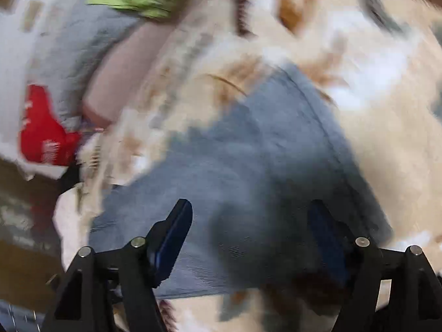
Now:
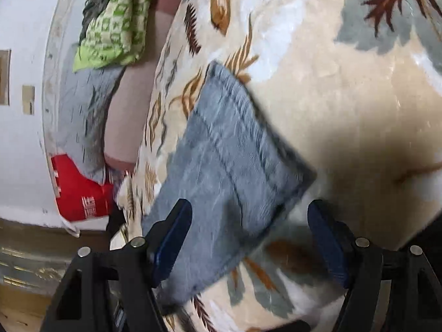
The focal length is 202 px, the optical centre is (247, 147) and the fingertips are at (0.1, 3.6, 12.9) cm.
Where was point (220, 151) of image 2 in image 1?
[275, 168]
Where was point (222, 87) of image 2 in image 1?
[294, 95]
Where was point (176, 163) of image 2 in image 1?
[186, 151]
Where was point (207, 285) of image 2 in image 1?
[192, 295]
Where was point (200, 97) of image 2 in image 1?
[253, 92]
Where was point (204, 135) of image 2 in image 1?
[249, 137]
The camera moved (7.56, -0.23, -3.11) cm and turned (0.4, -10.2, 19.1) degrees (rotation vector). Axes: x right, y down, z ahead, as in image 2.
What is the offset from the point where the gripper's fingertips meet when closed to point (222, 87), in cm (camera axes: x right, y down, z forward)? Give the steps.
In image 1: (294, 95)
Lens distortion: small
Without the rotation = (294, 95) rotated by (-0.4, 10.2, -19.1) degrees = (312, 75)
Disparity in x = 312 - 222 = 90 px
Pixels from centre = 312 - 247 = 65 px
Depth = (focal length * move right - pixels from centre * move ahead) / disparity = (202 * 7.56 - 65 * (-3.11)) / 90 = (1527.12 - (-202.15)) / 90 = 1729.27 / 90 = 19.2 cm
Right of the camera ~ -2.5 cm
Down from the camera ~ -5.9 cm
From the fingertips = (right, down, depth) - fingertips = (-2.5, -5.9, 19.2) - (0.1, 3.6, 12.9) = (-2.6, -9.5, 6.3) cm
Between the fingers? no
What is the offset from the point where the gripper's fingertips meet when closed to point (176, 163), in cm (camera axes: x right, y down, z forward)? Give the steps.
In image 1: (186, 151)
Lens distortion: small
Without the rotation = (186, 151) rotated by (-0.4, 10.2, -19.1) degrees = (228, 165)
Disparity in x = 228 - 176 = 52 px
Pixels from centre = 228 - 247 = -19 px
Depth = (focal length * move right - pixels from centre * move ahead) / disparity = (202 * 7.56 - (-19) * (-3.11)) / 52 = (1527.12 - 59.09) / 52 = 1468.03 / 52 = 28.2 cm
Right of the camera ~ -10.5 cm
Down from the camera ~ 2.3 cm
From the fingertips = (right, down, depth) - fingertips = (-10.5, 2.3, 28.2) - (0.1, 3.6, 12.9) = (-10.6, -1.3, 15.3) cm
Between the fingers? no
